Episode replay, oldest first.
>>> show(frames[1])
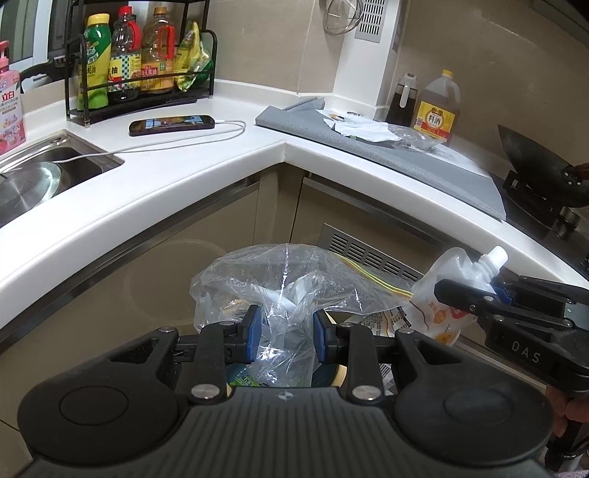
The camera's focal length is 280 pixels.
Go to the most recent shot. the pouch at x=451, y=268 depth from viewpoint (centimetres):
18
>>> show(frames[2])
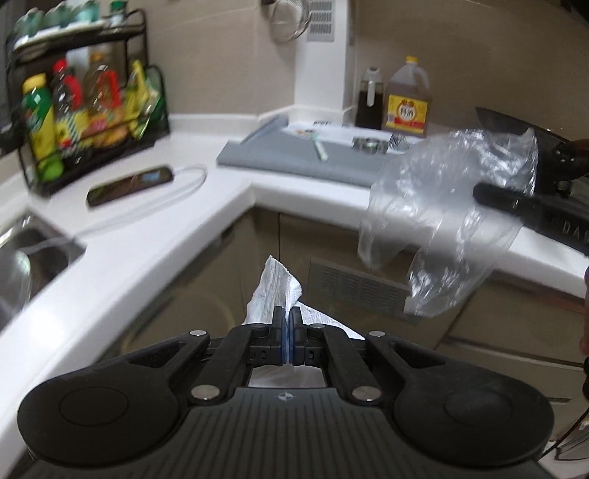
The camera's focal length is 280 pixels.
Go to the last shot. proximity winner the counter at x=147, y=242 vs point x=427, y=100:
counter at x=147, y=242
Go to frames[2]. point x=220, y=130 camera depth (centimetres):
64
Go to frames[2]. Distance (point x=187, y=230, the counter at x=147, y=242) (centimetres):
5
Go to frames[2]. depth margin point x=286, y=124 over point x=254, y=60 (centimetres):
17
